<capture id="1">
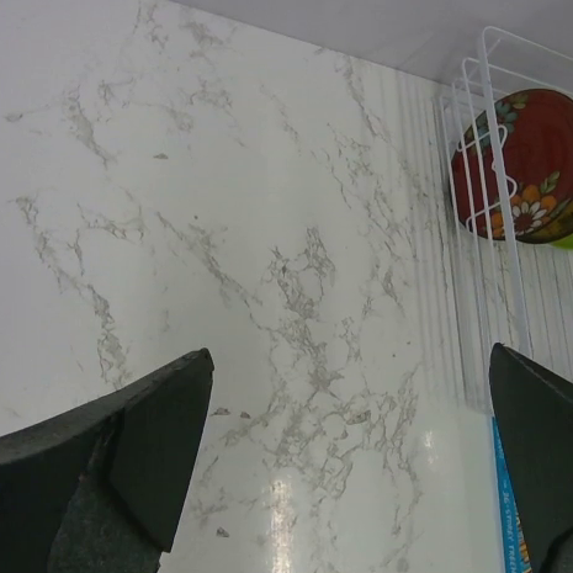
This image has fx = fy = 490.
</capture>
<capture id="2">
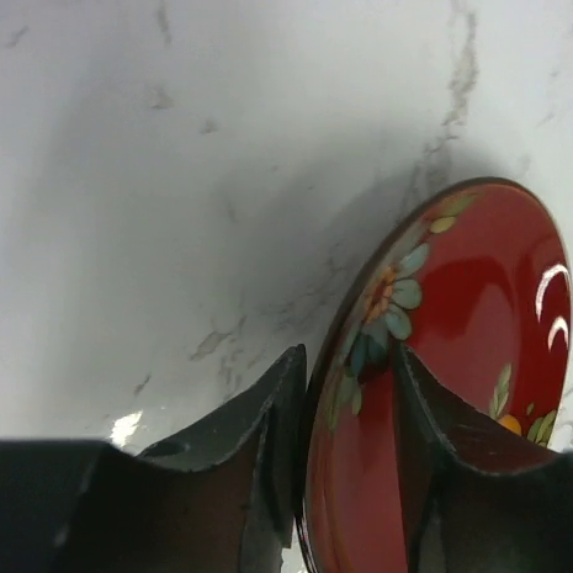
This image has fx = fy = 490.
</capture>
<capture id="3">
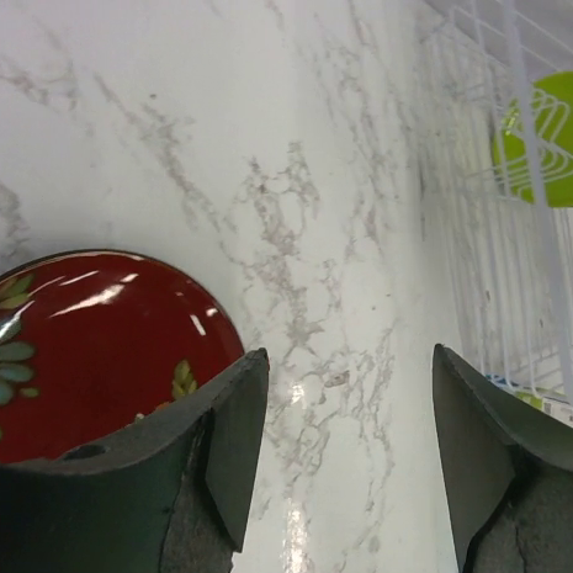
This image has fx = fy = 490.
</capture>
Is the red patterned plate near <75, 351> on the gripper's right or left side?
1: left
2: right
1: left
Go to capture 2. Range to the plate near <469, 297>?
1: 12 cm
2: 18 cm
2: 18 cm
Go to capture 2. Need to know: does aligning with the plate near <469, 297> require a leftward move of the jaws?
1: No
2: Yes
1: No
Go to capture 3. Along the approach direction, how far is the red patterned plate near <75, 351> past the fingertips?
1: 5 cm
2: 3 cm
1: 5 cm
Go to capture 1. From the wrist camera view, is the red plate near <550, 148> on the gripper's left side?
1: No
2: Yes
1: No
